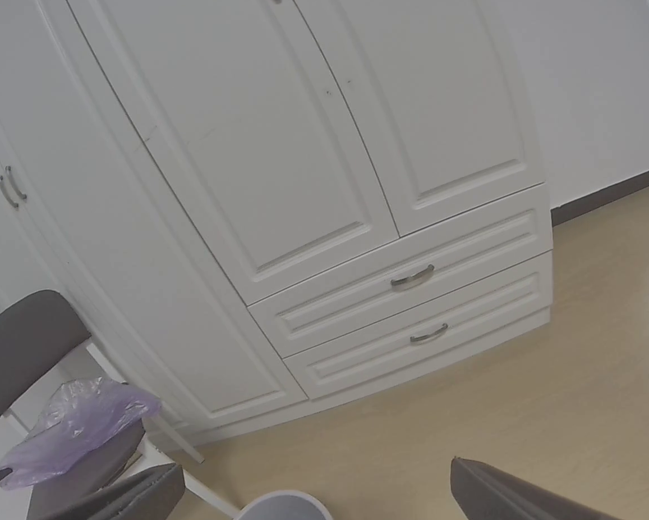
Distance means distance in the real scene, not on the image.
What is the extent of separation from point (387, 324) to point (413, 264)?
0.561ft

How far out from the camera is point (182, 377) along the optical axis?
0.767 m

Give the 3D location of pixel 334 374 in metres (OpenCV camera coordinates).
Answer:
(0.032, 0.324, 0.788)

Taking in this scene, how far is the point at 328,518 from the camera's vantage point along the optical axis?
0.340m

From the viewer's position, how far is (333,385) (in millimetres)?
800

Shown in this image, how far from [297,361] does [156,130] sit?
2.157 ft

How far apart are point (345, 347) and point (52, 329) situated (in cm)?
81.3

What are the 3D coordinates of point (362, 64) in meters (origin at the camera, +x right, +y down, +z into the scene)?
(0.075, -0.383, 0.531)

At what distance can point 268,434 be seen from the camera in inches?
33.33

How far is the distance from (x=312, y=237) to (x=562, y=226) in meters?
1.309

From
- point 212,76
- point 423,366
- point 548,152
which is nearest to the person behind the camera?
point 212,76

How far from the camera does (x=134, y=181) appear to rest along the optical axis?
0.572m

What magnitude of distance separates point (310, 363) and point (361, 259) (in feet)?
1.061

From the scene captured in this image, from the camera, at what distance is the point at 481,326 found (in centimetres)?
75.1

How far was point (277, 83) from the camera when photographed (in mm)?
535

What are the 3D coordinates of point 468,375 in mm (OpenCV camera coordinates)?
(422, 317, 747)

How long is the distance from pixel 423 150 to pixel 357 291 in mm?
345

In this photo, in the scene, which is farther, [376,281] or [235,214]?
[376,281]

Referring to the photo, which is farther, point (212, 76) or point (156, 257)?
point (156, 257)

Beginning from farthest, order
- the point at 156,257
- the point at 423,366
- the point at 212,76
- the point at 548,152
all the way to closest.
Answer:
the point at 548,152, the point at 423,366, the point at 156,257, the point at 212,76

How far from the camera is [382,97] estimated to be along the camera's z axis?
0.555m

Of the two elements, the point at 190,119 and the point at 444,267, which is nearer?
the point at 190,119

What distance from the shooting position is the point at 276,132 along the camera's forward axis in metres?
0.567
